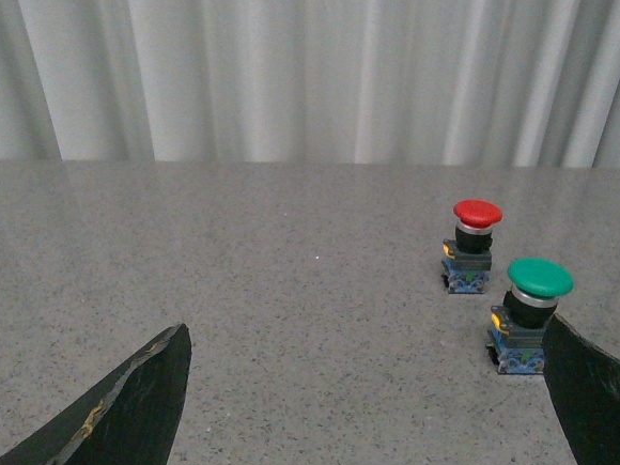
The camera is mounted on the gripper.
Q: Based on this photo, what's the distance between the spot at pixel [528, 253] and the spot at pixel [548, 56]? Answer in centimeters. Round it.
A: 35
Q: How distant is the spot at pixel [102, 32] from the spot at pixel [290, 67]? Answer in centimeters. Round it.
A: 29
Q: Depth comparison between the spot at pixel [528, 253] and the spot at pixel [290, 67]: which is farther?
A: spot at pixel [290, 67]
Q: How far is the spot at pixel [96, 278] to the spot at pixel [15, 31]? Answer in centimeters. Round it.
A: 48
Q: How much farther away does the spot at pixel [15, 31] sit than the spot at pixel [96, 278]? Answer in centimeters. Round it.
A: 25
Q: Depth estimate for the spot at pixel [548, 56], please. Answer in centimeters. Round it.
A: 61
